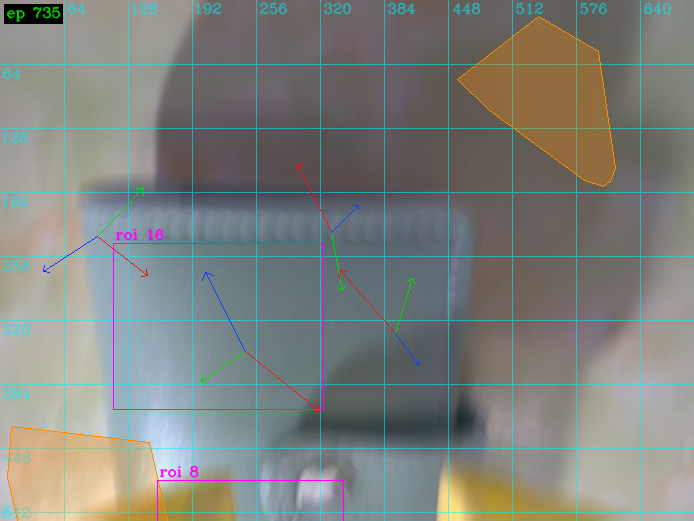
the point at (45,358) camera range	13.6 centimetres
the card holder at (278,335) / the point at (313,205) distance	2.4 centimetres
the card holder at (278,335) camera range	10.1 centimetres
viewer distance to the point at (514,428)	12.6 centimetres
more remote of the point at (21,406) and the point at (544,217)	the point at (21,406)
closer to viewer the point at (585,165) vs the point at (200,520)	the point at (200,520)
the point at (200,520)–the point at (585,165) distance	9.1 centimetres
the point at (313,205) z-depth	9.7 centimetres
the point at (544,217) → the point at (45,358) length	12.0 centimetres
